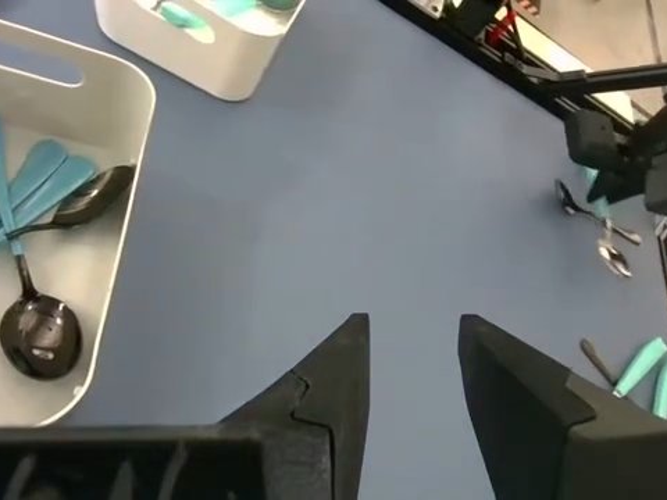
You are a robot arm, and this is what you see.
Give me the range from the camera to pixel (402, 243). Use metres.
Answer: 0.389 metres.
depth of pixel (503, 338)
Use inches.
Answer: Depth: 3.4 inches.
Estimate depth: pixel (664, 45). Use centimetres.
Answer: The camera is 310.5 centimetres from pixel (664, 45).
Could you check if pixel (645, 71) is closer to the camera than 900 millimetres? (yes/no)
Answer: yes
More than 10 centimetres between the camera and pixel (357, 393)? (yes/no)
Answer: no
